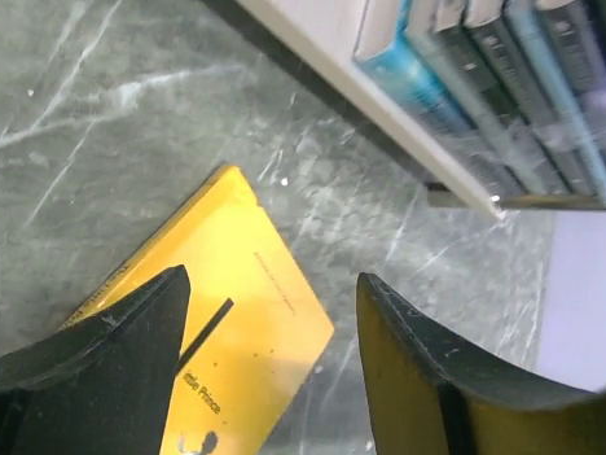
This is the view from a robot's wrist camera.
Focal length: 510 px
Between point <218, 192> and point <51, 92>, the nearer to the camera turns out to be point <51, 92>.
In terms of distance to the camera, between point <557, 316> and point <491, 116> the larger belongs to point <557, 316>.
By my estimate, point <196, 187> is 28.8 cm from the camera.
Seen from the camera, point <431, 51> lies at a depth of 26.9 cm.
A straight line from point <218, 192> to point <491, 116> would be 17.1 cm long.
